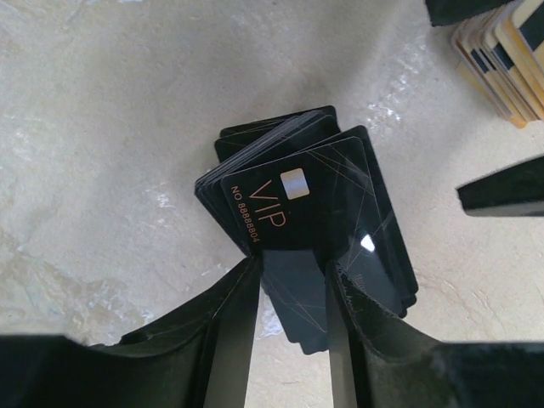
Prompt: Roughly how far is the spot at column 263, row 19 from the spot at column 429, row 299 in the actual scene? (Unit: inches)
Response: 6.9 in

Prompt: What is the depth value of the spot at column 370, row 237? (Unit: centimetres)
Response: 14.7 cm

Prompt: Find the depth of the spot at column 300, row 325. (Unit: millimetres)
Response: 160 mm

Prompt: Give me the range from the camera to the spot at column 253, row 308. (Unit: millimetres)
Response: 129 mm

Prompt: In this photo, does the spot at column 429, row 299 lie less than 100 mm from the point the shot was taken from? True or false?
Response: false

